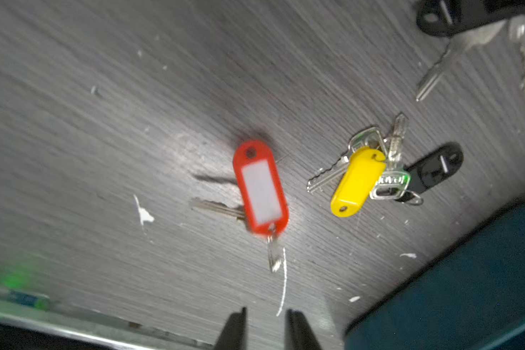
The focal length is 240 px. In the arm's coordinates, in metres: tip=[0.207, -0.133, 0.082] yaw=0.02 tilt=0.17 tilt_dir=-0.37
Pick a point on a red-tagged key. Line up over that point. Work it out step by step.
Red-tagged key: at (266, 210)
Going straight down, the gripper lands at: (243, 216)
Error right in the picture ≈ 0.010 m
Error up in the picture ≈ 0.022 m
Picture right, in the arm's axes = (cos(yaw), sin(yaw)) = (cos(0.02), sin(0.02)) = (1.000, 0.020)
Picture up, in the arm's axes = (-sin(yaw), cos(yaw)) = (-0.020, 1.000)
Move = error right × picture right + error up × picture up = 0.010 × (1.000, 0.020) + 0.022 × (-0.020, 1.000) = (0.010, 0.022) m
Goal = tip + move = (0.207, -0.133) + (0.010, 0.022) = (0.217, -0.111) m
Length of the move = √(0.010² + 0.022²) = 0.024 m
Lined up already (within 0.02 m)? 0.024 ≥ 0.02, so no
